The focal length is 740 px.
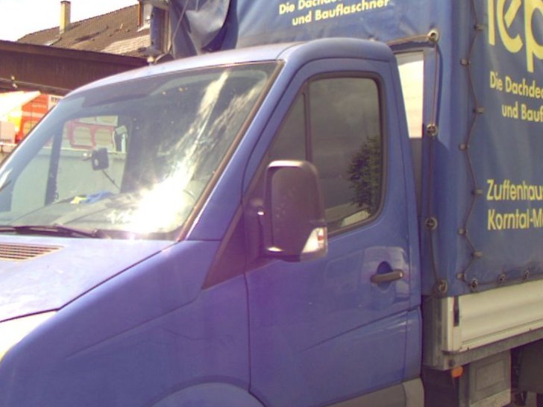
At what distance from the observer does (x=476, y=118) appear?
3.73m

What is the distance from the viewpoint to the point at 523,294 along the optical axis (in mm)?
4190

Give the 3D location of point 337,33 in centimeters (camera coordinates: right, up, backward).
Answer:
(33, 85, -400)

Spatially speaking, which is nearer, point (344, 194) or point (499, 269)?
point (344, 194)

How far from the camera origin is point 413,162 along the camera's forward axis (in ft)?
12.4

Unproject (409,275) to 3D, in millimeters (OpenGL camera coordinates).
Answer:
(592, -308, -3431)

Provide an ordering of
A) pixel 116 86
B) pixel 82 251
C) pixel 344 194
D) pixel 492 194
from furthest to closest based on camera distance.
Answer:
1. pixel 492 194
2. pixel 344 194
3. pixel 116 86
4. pixel 82 251

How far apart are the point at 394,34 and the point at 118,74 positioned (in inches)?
53.8

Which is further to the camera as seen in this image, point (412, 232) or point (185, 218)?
point (412, 232)

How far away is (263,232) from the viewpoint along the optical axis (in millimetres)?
2643

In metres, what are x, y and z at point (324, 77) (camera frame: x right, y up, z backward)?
(0.24, 0.58, -3.67)

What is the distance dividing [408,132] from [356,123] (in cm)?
29

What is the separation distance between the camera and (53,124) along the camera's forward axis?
3.72 m

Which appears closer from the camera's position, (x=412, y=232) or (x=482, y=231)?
(x=412, y=232)

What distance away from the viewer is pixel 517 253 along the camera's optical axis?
397 cm

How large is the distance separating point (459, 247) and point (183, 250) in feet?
5.44

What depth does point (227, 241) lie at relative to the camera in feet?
8.40

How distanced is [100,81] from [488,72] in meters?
1.87

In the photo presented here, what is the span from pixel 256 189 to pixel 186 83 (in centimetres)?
68

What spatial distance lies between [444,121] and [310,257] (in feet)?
4.00

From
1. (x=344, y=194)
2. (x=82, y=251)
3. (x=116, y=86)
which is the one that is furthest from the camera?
(x=344, y=194)

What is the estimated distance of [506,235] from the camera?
12.9 feet

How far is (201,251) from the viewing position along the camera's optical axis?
2466mm
